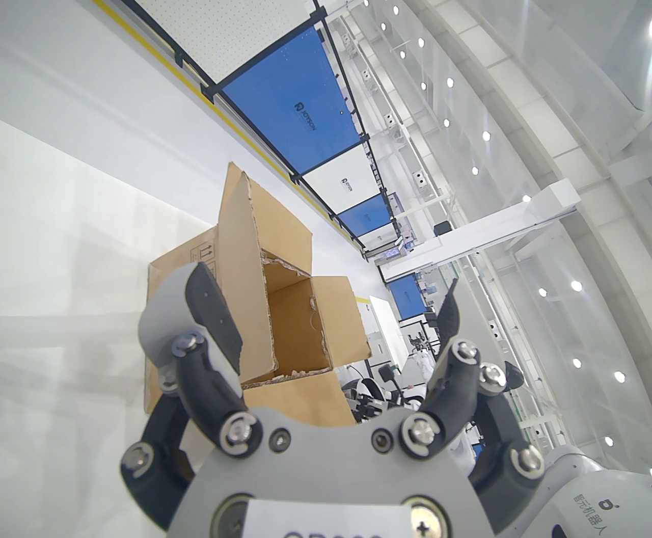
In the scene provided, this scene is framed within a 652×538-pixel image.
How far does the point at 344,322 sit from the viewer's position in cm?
61.3

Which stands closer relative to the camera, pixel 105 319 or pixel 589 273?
pixel 105 319

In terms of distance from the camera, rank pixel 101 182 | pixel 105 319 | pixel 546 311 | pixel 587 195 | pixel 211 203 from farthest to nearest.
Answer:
1. pixel 546 311
2. pixel 587 195
3. pixel 211 203
4. pixel 101 182
5. pixel 105 319

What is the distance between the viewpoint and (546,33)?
5.606m

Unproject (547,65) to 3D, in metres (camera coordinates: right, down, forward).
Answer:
(5.908, -5.603, 5.957)

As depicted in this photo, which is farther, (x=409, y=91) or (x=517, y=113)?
(x=409, y=91)

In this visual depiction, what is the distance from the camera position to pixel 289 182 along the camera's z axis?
3.216m

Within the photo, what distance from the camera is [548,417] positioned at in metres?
7.070

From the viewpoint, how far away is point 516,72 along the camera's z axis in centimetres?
667.7

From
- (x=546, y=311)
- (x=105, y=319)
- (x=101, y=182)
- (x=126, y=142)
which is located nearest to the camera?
(x=105, y=319)

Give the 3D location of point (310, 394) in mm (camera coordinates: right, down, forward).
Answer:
(-37, 214, 413)

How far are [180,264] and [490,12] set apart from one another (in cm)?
1137.3

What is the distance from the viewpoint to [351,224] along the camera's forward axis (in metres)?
5.040

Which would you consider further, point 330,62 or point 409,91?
point 409,91

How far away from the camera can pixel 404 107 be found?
883.2 cm

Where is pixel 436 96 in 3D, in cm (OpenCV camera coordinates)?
(368.5, -616.9, 841.3)

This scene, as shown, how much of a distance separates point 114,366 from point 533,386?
10454 mm

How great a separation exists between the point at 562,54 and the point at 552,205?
404.7 cm

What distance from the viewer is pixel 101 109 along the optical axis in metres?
1.054

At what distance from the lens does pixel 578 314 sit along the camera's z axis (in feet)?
22.208

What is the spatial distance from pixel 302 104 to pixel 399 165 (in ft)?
21.696

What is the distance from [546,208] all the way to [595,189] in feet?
4.136

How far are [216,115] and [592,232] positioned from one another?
8.387 meters
